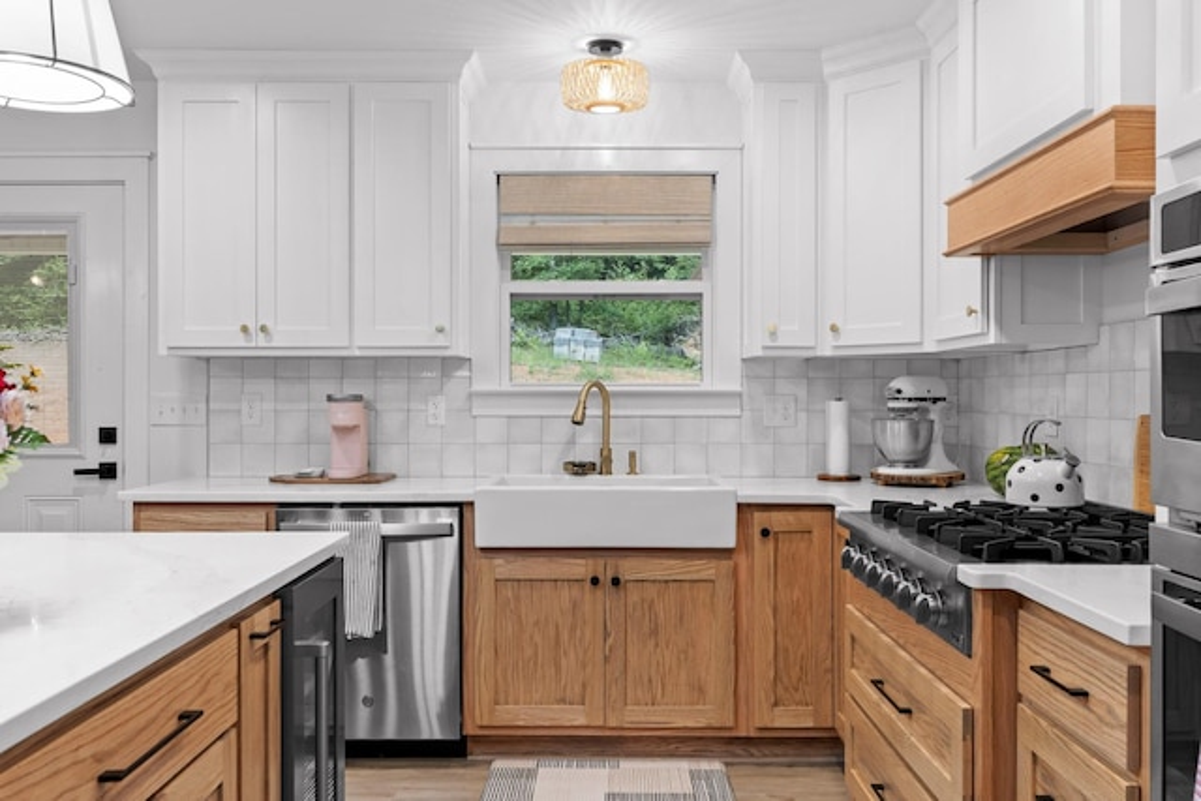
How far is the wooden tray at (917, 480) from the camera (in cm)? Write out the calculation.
Opposite edges: (871, 479), (964, 479)
True span ≈ 31.3 cm
Span in the image = 964 - 871 = 93 px
Focal length ≈ 1010 px
Distance from the camera = focal length · true span / span in the image = 1010 · 31.3 / 93 = 339.9 cm
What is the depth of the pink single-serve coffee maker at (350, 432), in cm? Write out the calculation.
Opposite edges: (347, 394), (348, 479)
True span ≈ 31.3 cm
Span in the image = √((348 - 347)² + (479 - 394)²) = 85 px
Distance from the camera = focal length · true span / span in the image = 1010 · 31.3 / 85 = 371.9 cm
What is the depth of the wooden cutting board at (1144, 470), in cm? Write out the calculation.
Opposite edges: (1139, 415), (1143, 512)
True span ≈ 23.9 cm
Span in the image = √((1143 - 1139)² + (512 - 415)²) = 97 px
Distance from the camera = focal length · true span / span in the image = 1010 · 23.9 / 97 = 248.9 cm
